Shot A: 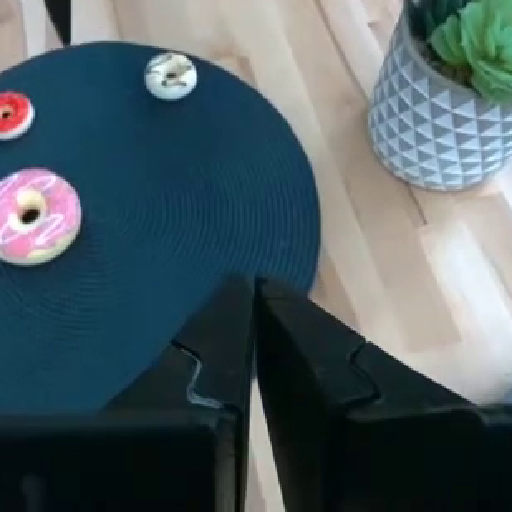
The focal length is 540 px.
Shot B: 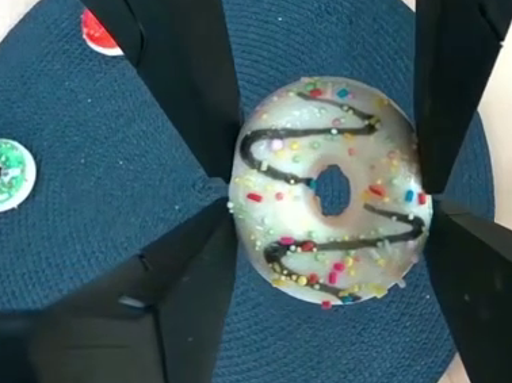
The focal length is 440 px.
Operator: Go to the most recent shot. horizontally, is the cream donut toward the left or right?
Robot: right
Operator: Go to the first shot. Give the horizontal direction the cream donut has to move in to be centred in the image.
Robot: right
